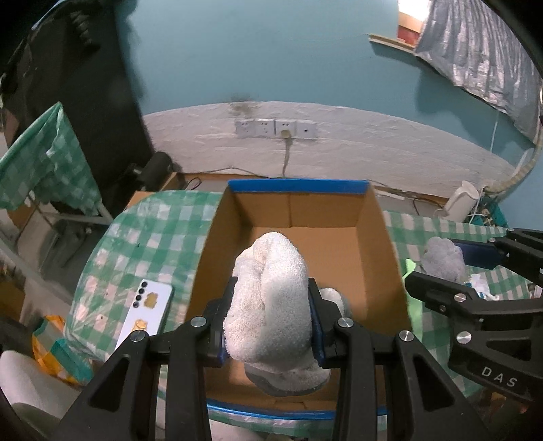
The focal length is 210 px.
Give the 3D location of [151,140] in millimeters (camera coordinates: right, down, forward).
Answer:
(-626, -465, 906)

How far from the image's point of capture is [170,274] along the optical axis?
34.8 cm

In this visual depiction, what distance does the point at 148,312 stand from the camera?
0.954ft

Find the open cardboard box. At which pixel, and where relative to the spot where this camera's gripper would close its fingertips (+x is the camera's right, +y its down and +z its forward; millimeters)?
[384,237], offset (144, -23, 104)

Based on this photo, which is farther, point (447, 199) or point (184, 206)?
point (447, 199)

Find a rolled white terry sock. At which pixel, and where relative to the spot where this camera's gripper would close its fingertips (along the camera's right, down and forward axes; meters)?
[272,305], offset (0.001, -0.004, -0.050)

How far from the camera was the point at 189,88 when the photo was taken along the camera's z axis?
2.220ft

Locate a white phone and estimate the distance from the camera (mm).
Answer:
(146,312), 289 mm

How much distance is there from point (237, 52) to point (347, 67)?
1.303 feet

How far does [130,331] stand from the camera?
262mm

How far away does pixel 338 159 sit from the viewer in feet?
2.815

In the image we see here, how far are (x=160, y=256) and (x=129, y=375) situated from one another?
37.1cm

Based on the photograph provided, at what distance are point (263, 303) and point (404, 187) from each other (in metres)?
1.081

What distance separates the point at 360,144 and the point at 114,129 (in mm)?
1072

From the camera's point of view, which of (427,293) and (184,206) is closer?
(427,293)

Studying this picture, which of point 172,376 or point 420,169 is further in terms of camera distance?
point 420,169

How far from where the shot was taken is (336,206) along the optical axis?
1.093 feet

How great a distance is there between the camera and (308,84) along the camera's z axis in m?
0.622

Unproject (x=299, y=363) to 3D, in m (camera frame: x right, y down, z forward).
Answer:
(0.014, 0.062, 0.080)

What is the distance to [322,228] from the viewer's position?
37.8 cm
